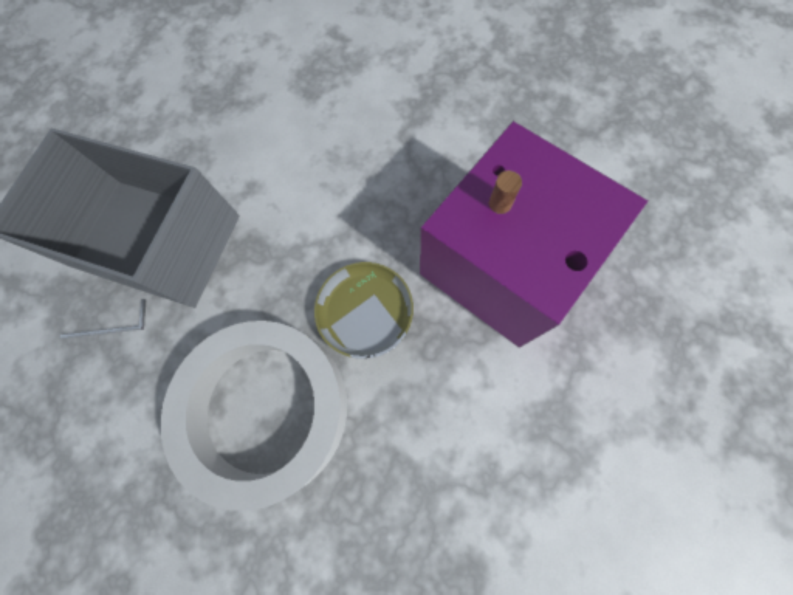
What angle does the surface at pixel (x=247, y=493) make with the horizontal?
~0°
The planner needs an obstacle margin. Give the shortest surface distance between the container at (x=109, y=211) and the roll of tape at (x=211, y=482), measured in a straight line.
~0.036 meters
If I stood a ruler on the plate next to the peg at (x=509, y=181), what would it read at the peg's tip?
~0.020 meters
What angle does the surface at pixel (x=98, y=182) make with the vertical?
~0°
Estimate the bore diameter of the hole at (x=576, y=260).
~0.011 meters
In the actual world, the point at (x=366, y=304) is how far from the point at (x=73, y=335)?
~0.203 meters
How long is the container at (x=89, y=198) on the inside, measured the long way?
~0.100 meters
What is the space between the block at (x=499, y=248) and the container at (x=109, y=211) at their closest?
~0.142 meters
